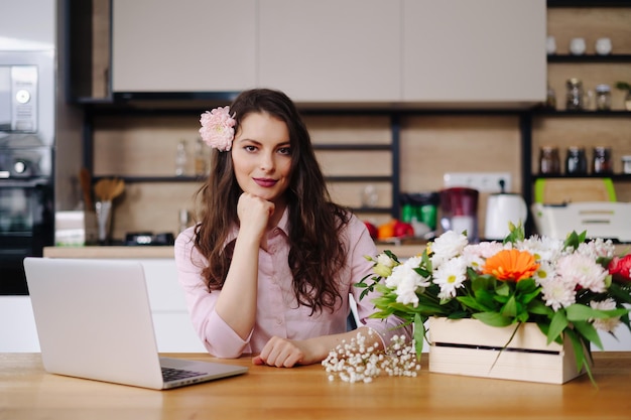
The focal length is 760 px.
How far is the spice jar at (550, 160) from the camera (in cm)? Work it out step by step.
Edge pixels: (548, 146), (548, 175)
Physical size ≈ 14.1 cm
Size in pixels = 175 - 146 = 29 px
Distance = focal length × physical size / size in pixels = 760 × 14.1 / 29 = 369.5 cm
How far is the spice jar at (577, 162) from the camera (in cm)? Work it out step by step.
Edge pixels: (576, 146), (576, 175)
Physical size ≈ 14.0 cm
Size in pixels = 175 - 146 = 29 px
Distance = focal length × physical size / size in pixels = 760 × 14.0 / 29 = 366.9 cm
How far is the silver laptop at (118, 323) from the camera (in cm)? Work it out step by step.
Edge pixels: (41, 361), (247, 370)
Physical size ≈ 31.4 cm
Size in pixels = √((247 - 41)² + (370 - 361)²) = 206 px
Distance = focal length × physical size / size in pixels = 760 × 31.4 / 206 = 115.8 cm
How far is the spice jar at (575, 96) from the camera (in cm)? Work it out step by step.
Edge pixels: (574, 77), (574, 110)
Physical size ≈ 15.9 cm
Size in pixels = 110 - 77 = 33 px
Distance = focal length × physical size / size in pixels = 760 × 15.9 / 33 = 366.2 cm
